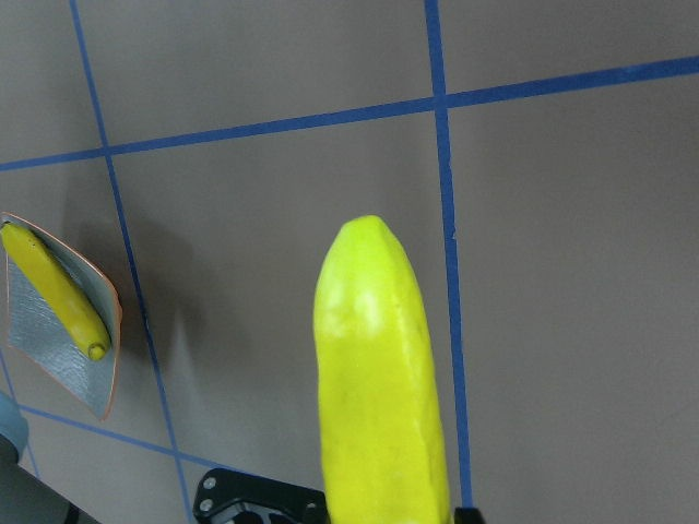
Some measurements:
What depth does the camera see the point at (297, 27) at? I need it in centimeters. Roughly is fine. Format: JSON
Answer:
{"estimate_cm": 42}
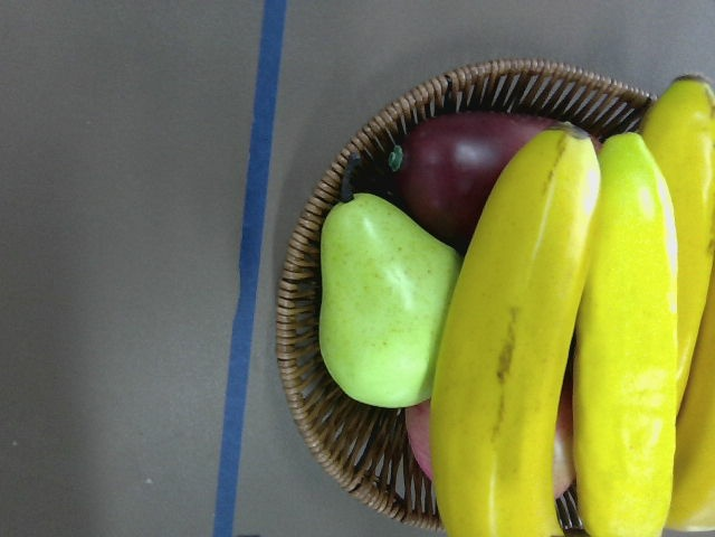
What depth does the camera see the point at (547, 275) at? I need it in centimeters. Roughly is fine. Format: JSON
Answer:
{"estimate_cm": 17}
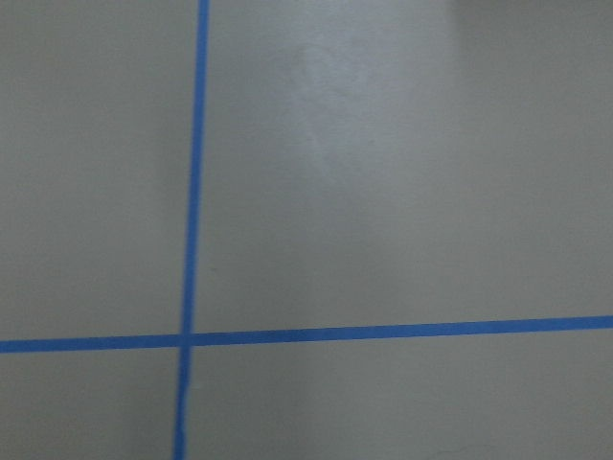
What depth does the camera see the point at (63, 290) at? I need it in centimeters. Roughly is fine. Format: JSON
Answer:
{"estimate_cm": 37}
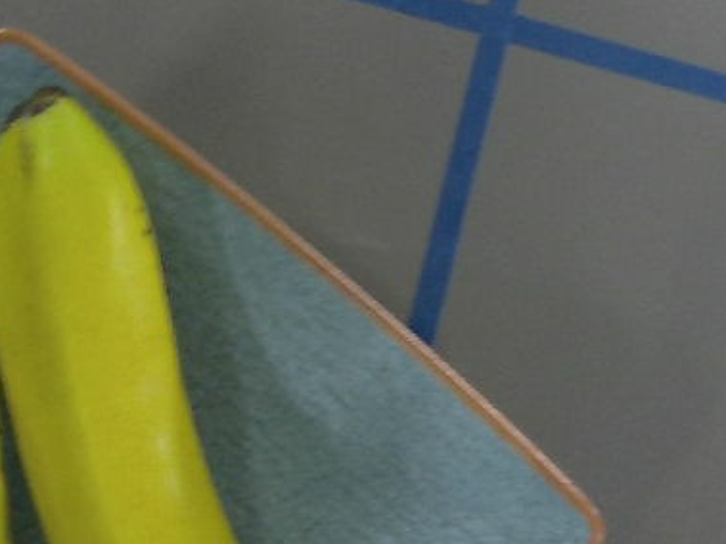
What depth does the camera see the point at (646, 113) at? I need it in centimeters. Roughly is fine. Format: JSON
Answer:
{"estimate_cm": 31}
